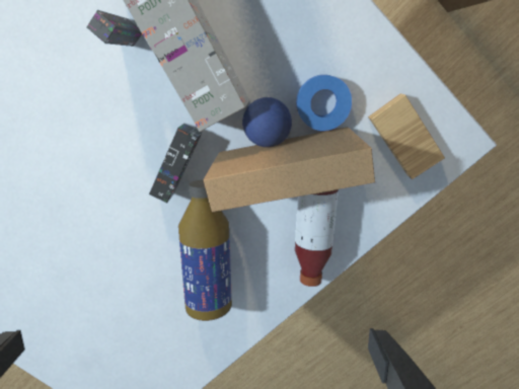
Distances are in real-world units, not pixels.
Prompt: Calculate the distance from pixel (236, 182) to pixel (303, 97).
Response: Around 139 mm.

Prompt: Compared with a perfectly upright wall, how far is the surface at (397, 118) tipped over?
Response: Around 90 deg.

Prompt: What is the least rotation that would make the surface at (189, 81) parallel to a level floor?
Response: Around 0 deg.

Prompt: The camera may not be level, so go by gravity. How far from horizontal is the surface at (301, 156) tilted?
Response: Around 89 deg.

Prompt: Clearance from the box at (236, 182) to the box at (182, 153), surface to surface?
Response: Around 29 mm.

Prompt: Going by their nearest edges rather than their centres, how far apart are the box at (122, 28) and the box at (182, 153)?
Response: Around 102 mm.

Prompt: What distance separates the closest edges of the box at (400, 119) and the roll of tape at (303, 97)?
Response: Around 27 mm.

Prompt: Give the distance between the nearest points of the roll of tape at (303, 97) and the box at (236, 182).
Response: Around 4 mm.

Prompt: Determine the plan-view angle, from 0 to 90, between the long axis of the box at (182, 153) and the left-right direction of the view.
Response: Around 63 deg.

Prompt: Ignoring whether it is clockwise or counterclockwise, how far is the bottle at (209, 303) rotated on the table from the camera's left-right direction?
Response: Around 90 deg.

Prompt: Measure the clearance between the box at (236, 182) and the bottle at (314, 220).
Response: Around 9 mm.

